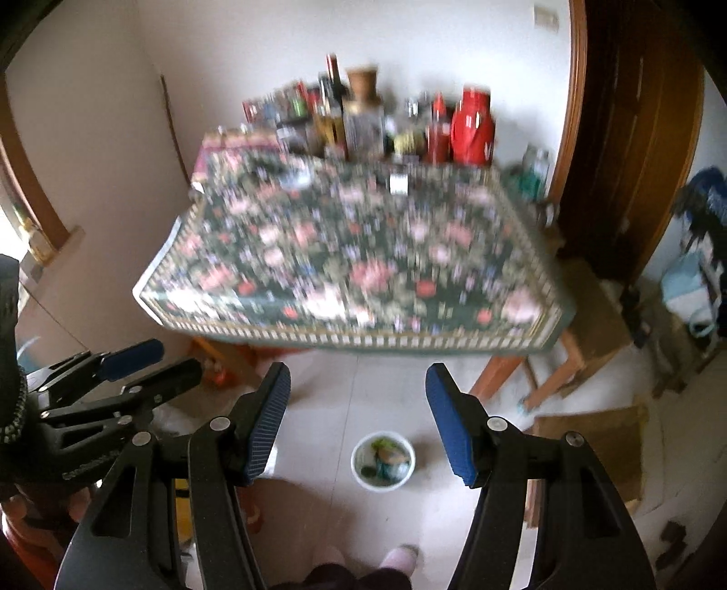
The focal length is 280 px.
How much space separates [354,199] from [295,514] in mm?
978

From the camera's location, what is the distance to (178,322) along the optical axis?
0.48 m

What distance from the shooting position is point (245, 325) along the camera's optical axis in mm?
431

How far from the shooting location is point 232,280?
418 millimetres

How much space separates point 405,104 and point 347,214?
0.55 metres

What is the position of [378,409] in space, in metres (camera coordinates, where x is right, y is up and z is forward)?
(0.082, -0.395, 0.962)

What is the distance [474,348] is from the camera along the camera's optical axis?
38.2cm

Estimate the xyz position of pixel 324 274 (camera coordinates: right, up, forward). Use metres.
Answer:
(-0.044, 0.036, 0.395)

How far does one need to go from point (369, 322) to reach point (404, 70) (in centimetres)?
81.9

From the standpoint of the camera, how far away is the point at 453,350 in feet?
1.30

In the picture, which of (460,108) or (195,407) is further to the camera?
(195,407)

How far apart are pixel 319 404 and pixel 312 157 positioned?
2.736 ft

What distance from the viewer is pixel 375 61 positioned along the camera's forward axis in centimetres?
64.1

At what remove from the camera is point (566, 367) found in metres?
0.57

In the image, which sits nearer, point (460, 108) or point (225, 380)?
point (460, 108)

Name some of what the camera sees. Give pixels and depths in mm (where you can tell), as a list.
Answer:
- table (364,336): 400 mm
- wooden stool (591,436)
- red flask (473,127): 485 mm

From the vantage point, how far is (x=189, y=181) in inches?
39.80

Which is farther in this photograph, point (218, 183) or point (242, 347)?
point (242, 347)
